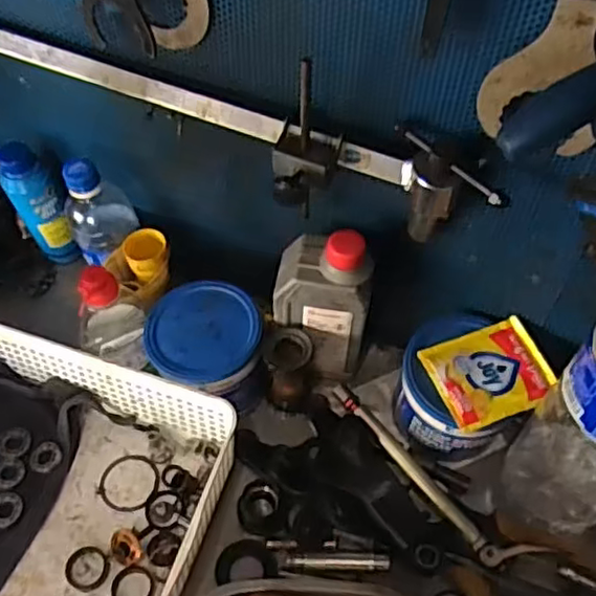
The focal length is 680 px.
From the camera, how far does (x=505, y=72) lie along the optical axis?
0.411 meters

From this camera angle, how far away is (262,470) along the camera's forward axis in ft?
1.979

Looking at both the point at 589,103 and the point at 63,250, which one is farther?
the point at 63,250

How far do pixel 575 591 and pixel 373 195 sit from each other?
36.3 cm

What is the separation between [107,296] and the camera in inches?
21.98

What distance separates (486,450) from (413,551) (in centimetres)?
12.8

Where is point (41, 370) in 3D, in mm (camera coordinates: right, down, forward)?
(-242, 68, 633)

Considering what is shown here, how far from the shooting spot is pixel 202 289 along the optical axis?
616 mm

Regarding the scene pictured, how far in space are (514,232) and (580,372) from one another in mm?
135

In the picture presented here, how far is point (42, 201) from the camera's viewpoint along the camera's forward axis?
2.164ft

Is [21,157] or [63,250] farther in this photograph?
[63,250]

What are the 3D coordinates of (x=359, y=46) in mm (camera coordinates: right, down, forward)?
(42, -170, 465)

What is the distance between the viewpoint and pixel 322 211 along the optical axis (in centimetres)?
58.8

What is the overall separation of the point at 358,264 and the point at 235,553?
264mm

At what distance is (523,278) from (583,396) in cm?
14.3

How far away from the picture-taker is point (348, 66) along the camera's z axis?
1.560 feet

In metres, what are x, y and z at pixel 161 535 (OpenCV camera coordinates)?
(-0.115, 0.202, 0.570)

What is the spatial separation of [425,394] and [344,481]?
10.2cm

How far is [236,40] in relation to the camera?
0.489m

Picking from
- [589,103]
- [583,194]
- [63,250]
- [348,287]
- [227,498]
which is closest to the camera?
[589,103]

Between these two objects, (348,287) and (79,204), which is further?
(79,204)

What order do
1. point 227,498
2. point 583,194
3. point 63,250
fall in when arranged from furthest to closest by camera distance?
point 63,250 → point 227,498 → point 583,194

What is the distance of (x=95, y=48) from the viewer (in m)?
0.509
